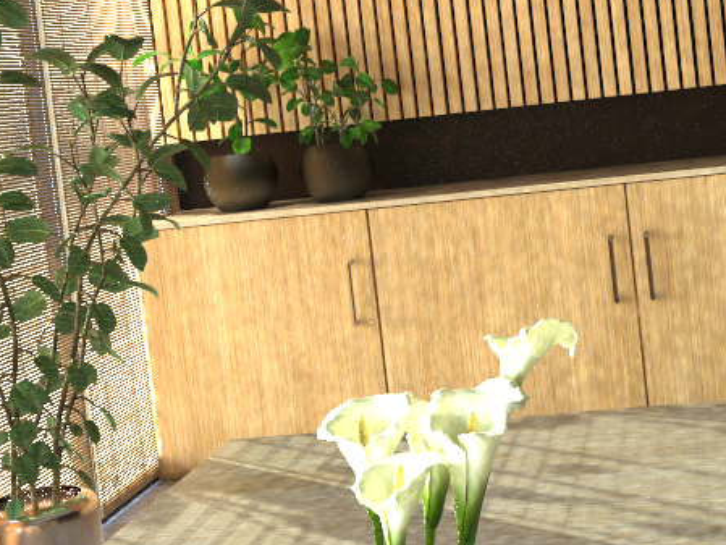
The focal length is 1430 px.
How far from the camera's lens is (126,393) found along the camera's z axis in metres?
6.95

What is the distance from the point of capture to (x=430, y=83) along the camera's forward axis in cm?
753

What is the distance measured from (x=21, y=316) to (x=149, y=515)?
2.94 m

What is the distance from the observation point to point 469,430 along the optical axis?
5.03 feet

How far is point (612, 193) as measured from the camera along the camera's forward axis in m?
6.62

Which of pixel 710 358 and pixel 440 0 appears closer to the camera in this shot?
pixel 710 358

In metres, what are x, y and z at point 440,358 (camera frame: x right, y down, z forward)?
(0.37, 0.41, 6.90)

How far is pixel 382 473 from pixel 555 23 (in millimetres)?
5854

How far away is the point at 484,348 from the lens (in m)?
6.85

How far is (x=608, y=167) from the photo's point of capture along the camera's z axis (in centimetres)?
736

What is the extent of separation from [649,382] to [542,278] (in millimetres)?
696

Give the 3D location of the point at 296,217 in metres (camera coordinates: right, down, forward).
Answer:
(-0.32, -0.27, 6.96)

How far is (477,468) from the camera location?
1507 millimetres

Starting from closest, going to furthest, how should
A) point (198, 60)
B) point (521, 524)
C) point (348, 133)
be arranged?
point (521, 524)
point (198, 60)
point (348, 133)

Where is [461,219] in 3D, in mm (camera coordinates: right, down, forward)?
(468, -253, 6784)

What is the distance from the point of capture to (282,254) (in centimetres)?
700

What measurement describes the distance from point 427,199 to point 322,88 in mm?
1066

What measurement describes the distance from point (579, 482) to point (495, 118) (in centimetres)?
475

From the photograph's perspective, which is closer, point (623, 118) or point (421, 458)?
point (421, 458)

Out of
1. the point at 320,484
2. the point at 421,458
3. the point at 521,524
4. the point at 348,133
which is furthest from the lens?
the point at 348,133

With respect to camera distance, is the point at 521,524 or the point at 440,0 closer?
the point at 521,524

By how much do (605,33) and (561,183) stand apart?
3.16 ft

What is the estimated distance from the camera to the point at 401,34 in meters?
7.33
